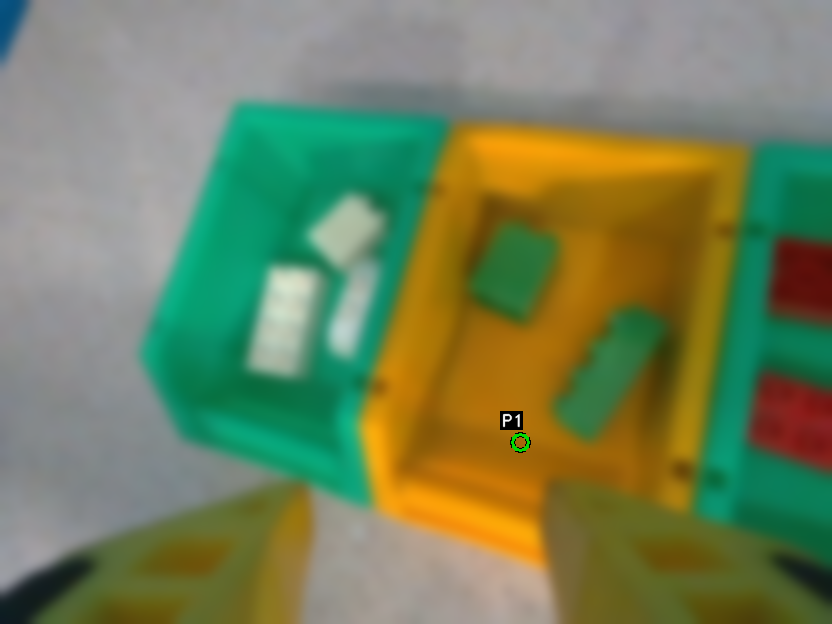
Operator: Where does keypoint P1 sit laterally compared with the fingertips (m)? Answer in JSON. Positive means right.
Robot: {"right_m": 0.050}
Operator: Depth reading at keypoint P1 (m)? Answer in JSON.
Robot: {"result_m": 0.256}
